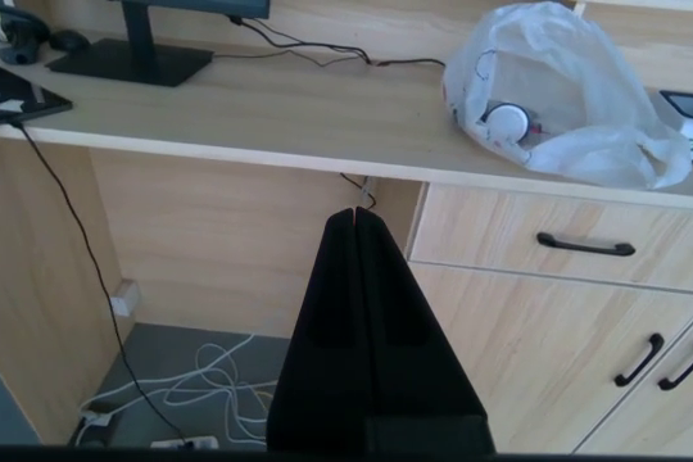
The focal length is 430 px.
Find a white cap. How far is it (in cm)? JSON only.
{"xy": [508, 121], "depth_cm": 57.3}
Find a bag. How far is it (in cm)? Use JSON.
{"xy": [539, 62], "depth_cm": 69.4}
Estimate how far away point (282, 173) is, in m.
1.076
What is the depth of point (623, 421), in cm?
84.4
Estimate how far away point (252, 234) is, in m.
1.205
